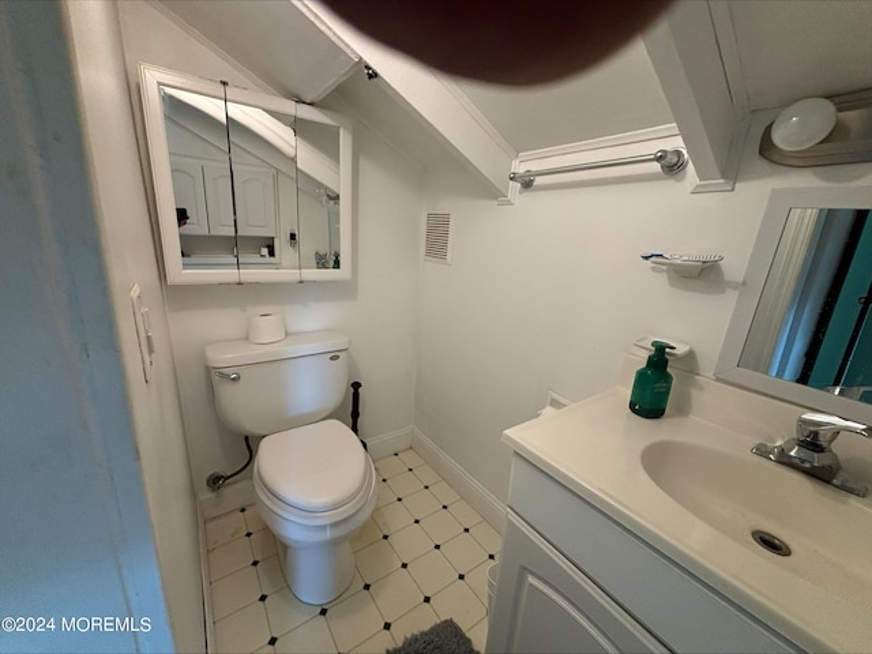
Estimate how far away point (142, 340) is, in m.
0.567
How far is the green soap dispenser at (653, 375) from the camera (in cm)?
83.3
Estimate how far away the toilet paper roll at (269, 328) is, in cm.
132.3
